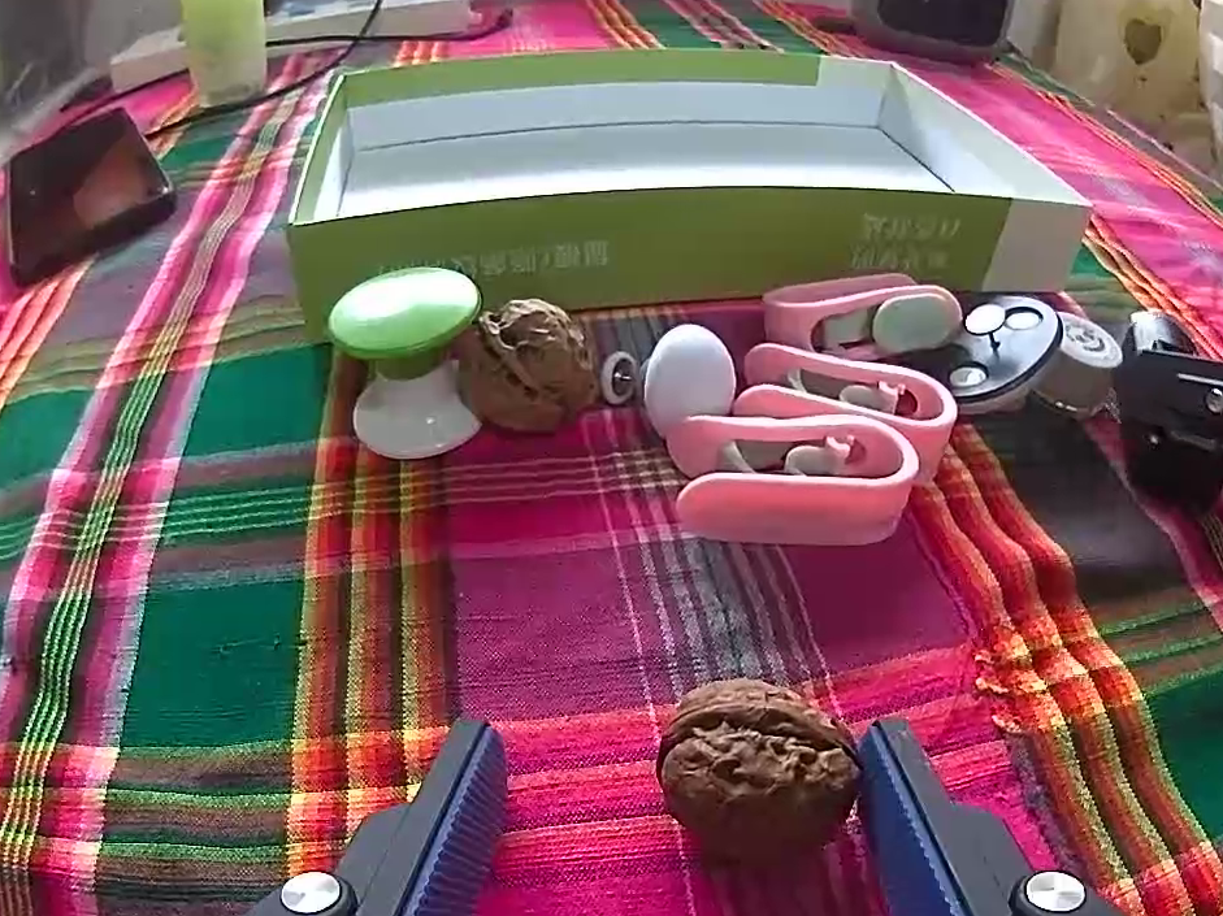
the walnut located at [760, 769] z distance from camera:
4 inches
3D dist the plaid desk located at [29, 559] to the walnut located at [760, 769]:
7 inches
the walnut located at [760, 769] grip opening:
1 inch
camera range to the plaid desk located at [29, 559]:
5 inches
